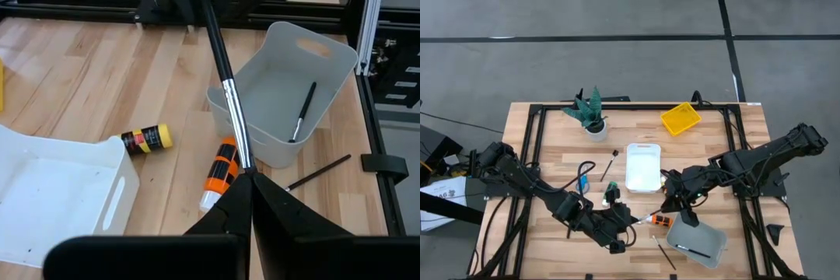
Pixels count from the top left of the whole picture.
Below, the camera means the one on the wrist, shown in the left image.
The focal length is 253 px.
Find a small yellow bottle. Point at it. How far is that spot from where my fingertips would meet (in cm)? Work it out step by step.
Where the fingertips would meet: at (253, 186), depth ≈ 11.0 cm
Small yellow bottle: at (145, 140), depth ≈ 33.8 cm
Ahead = object depth − fingertip depth = 33.8 − 11.0 = 22.8 cm
Right of the fingertips ≈ -12.3 cm
Down from the fingertips ≈ -2.2 cm
Distance = √(ahead² + right² + down²) = √(22.8² + (-12.3)² + (-2.2)²) = 26.0 cm
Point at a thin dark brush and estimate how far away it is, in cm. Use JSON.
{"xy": [229, 92], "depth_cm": 11.3}
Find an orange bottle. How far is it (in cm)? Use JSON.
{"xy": [223, 168], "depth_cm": 31.2}
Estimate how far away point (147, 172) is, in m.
0.346
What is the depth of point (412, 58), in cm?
50.9
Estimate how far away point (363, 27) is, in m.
0.428
